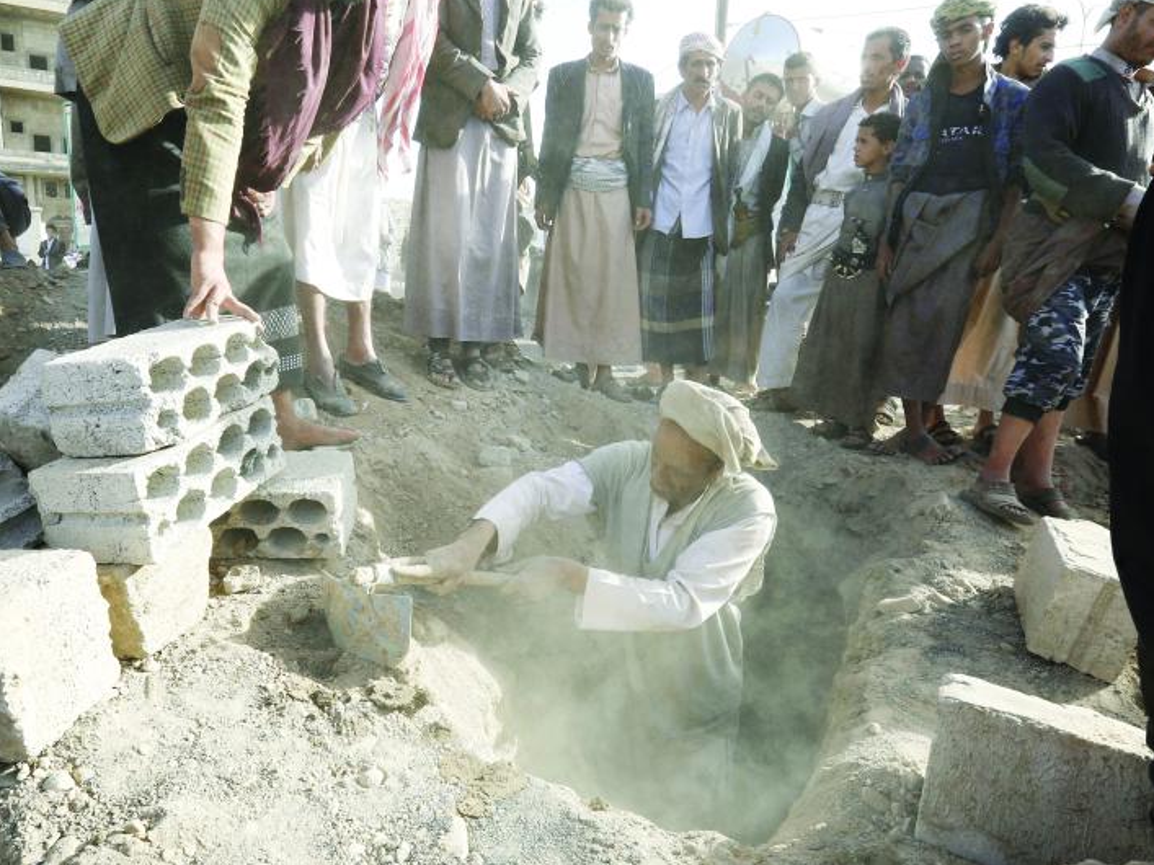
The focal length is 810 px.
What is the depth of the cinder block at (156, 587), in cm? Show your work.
Edge pixels: (209, 528), (118, 658)
Physical span ~ 37.3 cm
Span in the image = sqrt((209 - 118)**2 + (658 - 528)**2) = 159 px
Depth = focal length * physical span / span in the image = 810 * 37.3 / 159 = 190.0 cm
